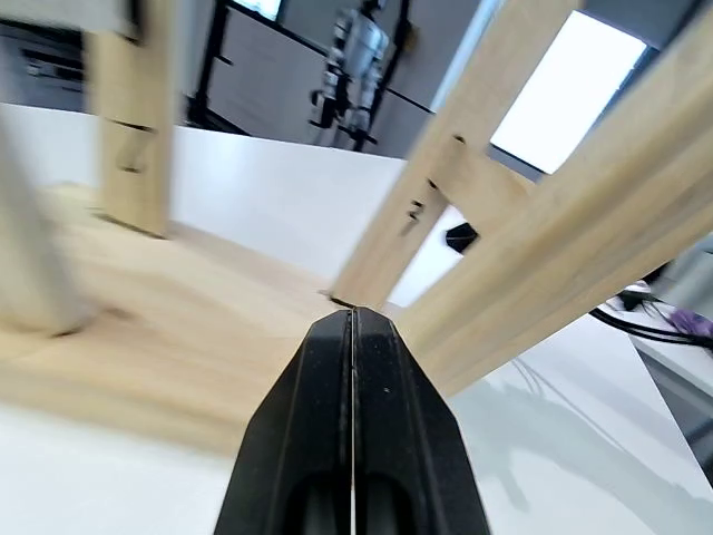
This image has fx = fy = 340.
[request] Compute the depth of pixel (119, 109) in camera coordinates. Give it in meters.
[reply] Looks like 0.188 meters.
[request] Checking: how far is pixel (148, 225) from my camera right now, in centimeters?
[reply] 22.7 centimeters, roughly.
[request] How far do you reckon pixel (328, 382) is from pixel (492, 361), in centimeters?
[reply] I get 12.5 centimeters.
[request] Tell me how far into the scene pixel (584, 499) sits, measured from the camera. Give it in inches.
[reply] 9.0 inches or so.
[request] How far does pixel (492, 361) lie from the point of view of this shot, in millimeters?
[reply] 165 millimeters from the camera.
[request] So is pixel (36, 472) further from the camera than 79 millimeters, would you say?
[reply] Yes.
